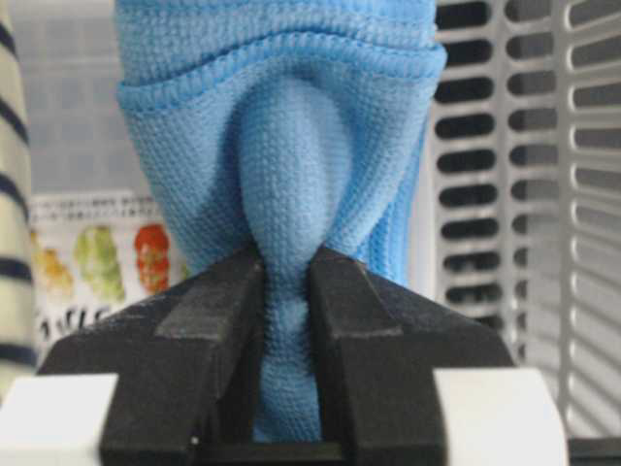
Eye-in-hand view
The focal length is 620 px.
- camera to the point at (524,182) distance pls
Answer in cm. No need to be exact.
- 26 centimeters
- How far back from the lens is the point at (530,159) in cm? No need to be exact.
- 25 centimeters
- How far back from the lens is the point at (497,44) in cm? No need to be exact.
- 23 centimeters
- Estimate the camera's range to the point at (527,16). Answer in cm. No need to be exact.
- 23 centimeters
- Is the point at (550,309) less than 40 centimeters away from where the picture was taken? (yes/no)
- yes
- Any idea how far the point at (497,44) is from the point at (550,309) in cm? No need to be exact.
- 11 centimeters
- What depth would a depth sensor at the camera report for the point at (587,348) in cm? No need to be exact.
- 24 centimeters
